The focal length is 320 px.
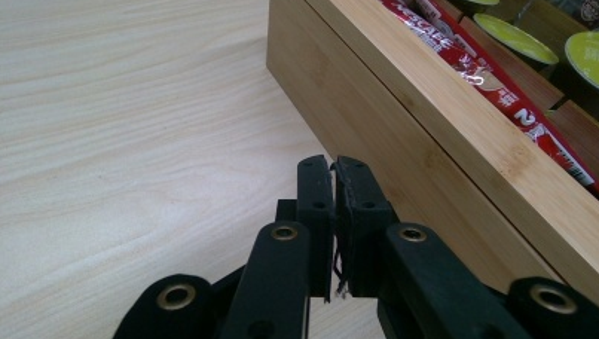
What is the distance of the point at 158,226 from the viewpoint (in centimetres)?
17.2

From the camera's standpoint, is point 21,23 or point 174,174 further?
point 21,23

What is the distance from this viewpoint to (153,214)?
0.175 m

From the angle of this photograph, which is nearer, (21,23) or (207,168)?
(207,168)

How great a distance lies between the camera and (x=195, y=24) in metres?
0.265

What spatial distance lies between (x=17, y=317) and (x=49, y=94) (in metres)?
0.138

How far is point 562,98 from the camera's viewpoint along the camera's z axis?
0.152 meters

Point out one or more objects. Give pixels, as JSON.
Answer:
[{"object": "red packets", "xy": [492, 72]}]

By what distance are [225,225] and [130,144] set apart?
80 mm

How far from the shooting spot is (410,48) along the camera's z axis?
138 mm

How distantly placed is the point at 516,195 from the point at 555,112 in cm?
8.0

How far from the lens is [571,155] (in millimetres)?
141

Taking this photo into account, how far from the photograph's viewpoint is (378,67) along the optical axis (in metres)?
0.140

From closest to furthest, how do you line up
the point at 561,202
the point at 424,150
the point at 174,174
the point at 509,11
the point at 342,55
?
1. the point at 561,202
2. the point at 424,150
3. the point at 342,55
4. the point at 174,174
5. the point at 509,11

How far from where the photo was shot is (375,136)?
159 mm

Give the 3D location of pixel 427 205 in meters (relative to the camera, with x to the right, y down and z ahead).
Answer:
(0.057, 0.016, 0.144)

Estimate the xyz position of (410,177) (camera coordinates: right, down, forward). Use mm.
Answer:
(51, 4, 146)

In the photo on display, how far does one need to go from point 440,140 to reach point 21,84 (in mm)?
257
